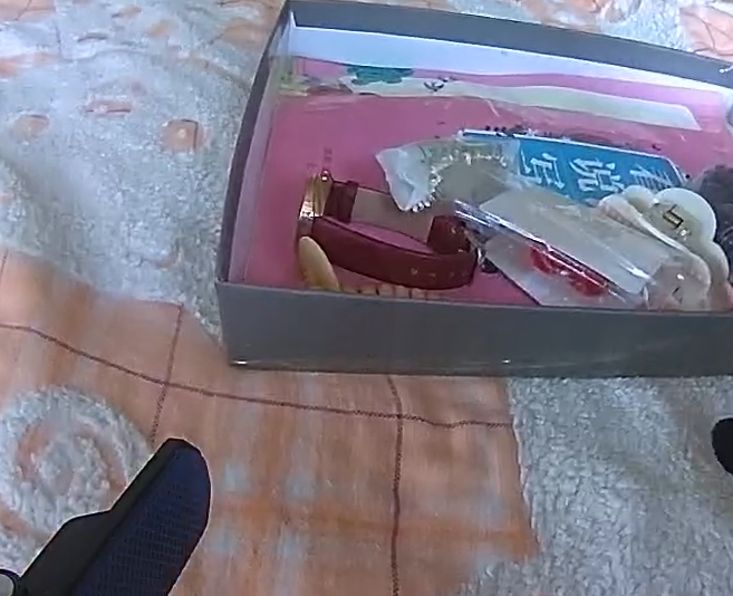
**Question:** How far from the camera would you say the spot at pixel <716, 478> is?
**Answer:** About 211 mm.

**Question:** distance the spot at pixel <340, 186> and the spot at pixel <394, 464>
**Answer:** About 117 mm.

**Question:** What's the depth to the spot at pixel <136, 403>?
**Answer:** About 212 mm.

